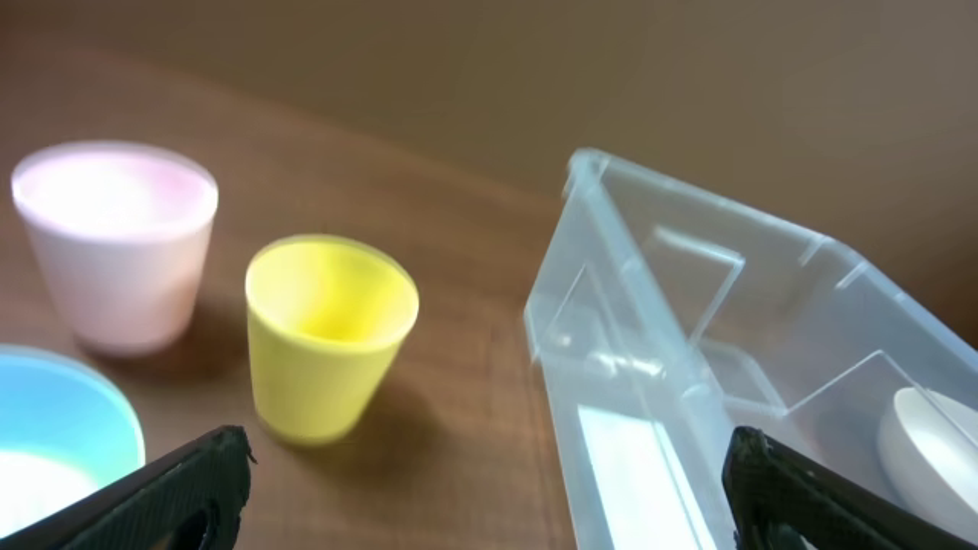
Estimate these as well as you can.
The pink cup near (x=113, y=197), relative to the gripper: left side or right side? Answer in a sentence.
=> With respect to the fingers, the pink cup near (x=113, y=197) is located on the left.
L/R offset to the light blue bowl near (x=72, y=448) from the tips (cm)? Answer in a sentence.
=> Measured sideways from the fingers, the position of the light blue bowl near (x=72, y=448) is 16.6 cm to the left.
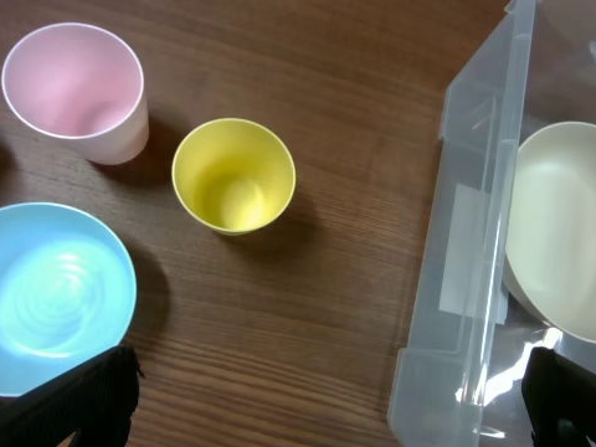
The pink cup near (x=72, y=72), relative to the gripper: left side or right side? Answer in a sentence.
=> With respect to the fingers, the pink cup near (x=72, y=72) is located on the left.
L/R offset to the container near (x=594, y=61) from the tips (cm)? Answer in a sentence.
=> Measured sideways from the fingers, the position of the container near (x=594, y=61) is 19.9 cm to the right.
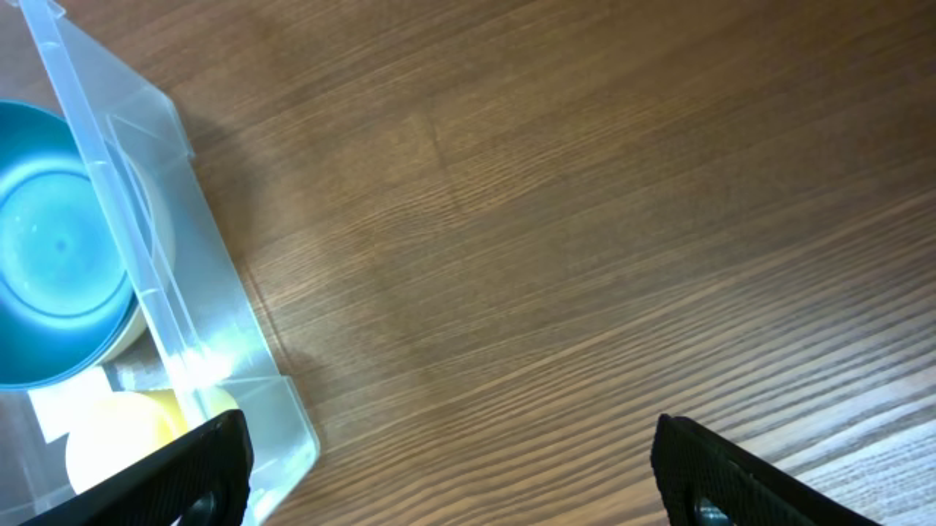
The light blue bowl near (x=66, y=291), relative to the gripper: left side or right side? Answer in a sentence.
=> With respect to the fingers, the light blue bowl near (x=66, y=291) is located on the left.
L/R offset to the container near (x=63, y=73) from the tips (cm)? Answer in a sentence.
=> Measured sideways from the fingers, the position of the container near (x=63, y=73) is 23.3 cm to the left.
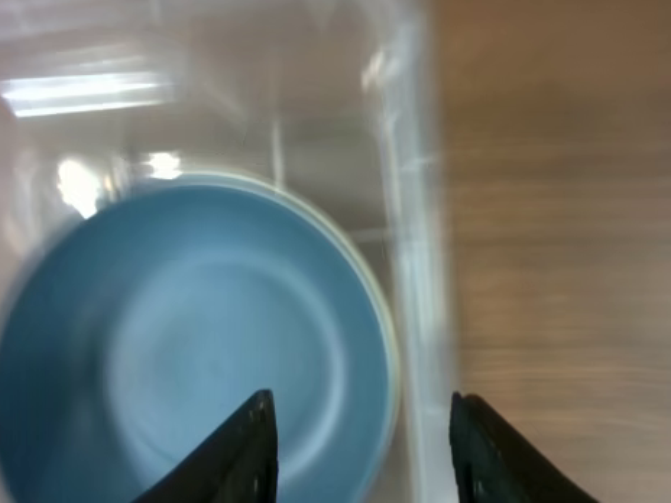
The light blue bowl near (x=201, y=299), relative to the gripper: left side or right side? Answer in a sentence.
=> With respect to the fingers, the light blue bowl near (x=201, y=299) is located on the left.
